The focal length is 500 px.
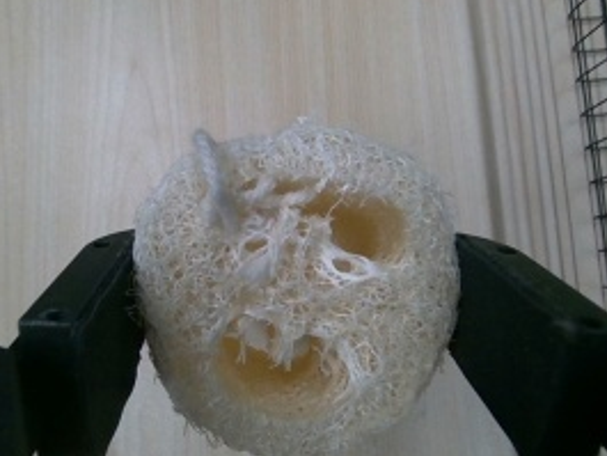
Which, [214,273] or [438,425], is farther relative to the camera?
[438,425]

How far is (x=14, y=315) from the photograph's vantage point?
0.190 meters

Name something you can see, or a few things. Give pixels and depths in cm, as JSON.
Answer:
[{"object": "pale round loofah sponge slice", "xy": [296, 292], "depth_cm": 7.3}]

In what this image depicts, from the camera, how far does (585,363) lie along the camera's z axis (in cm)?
6.8

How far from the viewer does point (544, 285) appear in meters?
0.077

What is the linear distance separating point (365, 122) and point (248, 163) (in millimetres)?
141

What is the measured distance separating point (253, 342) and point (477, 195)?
0.491 ft

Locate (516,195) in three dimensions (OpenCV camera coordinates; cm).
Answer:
(8.1, -1.2, 20.1)

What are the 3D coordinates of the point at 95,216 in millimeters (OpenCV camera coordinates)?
(-86, -5, 196)

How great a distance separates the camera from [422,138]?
0.203m

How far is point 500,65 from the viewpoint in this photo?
0.207m

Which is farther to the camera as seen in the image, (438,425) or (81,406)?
(438,425)

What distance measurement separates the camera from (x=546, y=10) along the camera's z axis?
0.689 feet

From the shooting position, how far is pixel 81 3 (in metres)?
0.207

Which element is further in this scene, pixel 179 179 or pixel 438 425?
pixel 438 425

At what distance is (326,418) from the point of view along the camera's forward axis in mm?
75

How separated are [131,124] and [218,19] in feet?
0.190

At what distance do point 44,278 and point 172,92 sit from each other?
0.093 metres
